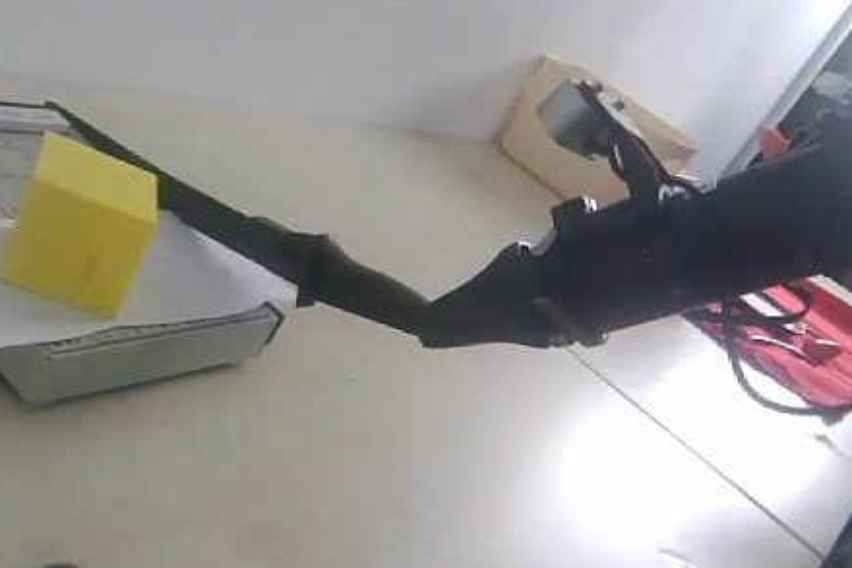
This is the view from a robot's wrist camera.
<question>Tell me the distance from the viewpoint to the bright yellow matte cube. I need it in centimeters.</question>
<answer>45.5 centimeters</answer>
<question>What's the camera's distance to the paper? I need it in centimeters.</question>
<answer>55.7 centimeters</answer>
<question>How much is the width of the bright yellow matte cube? I need it in centimeters.</question>
<answer>6.2 centimeters</answer>
<question>Checking: how far is the bright yellow matte cube at column 86, row 225 from the paper at column 188, row 280? I need it in centimeters.</question>
<answer>10.9 centimeters</answer>
